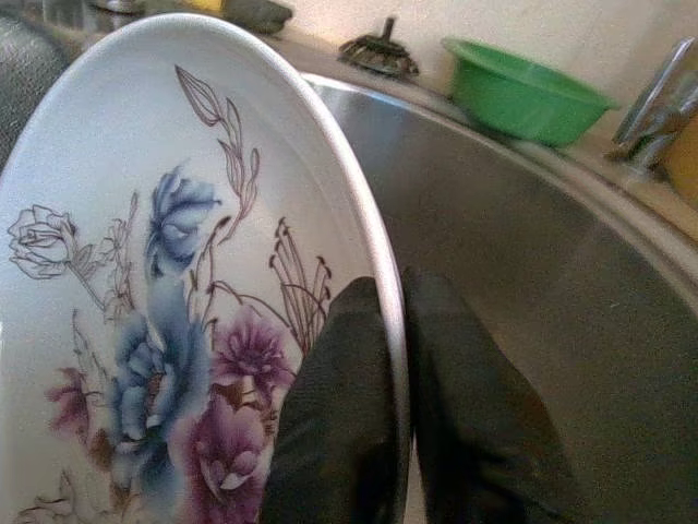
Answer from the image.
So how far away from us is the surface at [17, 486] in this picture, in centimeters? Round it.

Estimated at 15 centimeters.

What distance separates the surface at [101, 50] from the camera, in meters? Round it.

About 0.14 meters from the camera.

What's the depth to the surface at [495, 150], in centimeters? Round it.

34 centimeters.

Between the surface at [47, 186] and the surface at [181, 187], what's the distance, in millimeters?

roughly 61 millimeters

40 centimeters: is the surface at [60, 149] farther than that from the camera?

no

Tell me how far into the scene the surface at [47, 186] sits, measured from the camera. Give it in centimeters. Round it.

16 centimeters or so.

